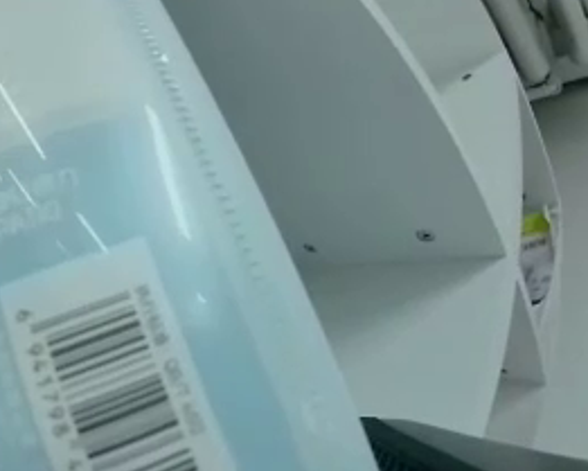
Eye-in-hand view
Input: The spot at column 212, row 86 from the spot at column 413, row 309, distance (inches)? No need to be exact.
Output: They're about 9 inches apart.
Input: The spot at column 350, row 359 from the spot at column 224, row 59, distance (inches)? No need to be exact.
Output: They're about 10 inches apart.
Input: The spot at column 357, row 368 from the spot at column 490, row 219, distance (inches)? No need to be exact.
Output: They're about 6 inches apart.
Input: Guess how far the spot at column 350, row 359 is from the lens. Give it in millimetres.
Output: I'd say 288 millimetres.
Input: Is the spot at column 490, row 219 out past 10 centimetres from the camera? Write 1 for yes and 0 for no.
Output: 1
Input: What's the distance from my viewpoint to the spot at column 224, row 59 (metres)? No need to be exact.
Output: About 0.20 metres.
